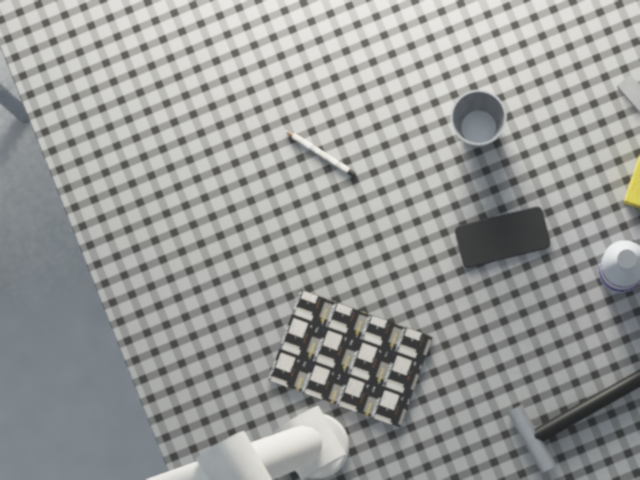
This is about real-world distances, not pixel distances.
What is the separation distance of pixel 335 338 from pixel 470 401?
23.8 centimetres

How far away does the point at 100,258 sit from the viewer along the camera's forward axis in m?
4.007

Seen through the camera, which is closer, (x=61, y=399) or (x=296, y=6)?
(x=296, y=6)

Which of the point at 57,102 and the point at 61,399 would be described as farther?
the point at 61,399

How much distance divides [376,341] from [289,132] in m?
0.368

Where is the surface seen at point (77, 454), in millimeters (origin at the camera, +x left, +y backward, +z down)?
(455, -4628, 402)

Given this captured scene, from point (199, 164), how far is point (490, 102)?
0.485m

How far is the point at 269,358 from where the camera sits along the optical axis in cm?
397.0

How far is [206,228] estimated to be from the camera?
4.001 meters

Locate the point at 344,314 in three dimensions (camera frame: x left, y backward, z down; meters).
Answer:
(-0.039, -3.961, 0.120)

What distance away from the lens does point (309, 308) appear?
3.965 metres

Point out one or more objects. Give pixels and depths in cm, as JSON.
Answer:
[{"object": "bottle", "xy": [620, 267], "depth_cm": 378.1}, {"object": "phone", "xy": [502, 237], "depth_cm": 395.9}]

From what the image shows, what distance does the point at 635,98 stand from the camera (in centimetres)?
396.4

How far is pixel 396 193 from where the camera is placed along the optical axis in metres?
3.987

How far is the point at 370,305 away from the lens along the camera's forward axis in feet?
13.021

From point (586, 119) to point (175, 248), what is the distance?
0.696 m

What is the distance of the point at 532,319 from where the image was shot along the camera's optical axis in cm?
394.9
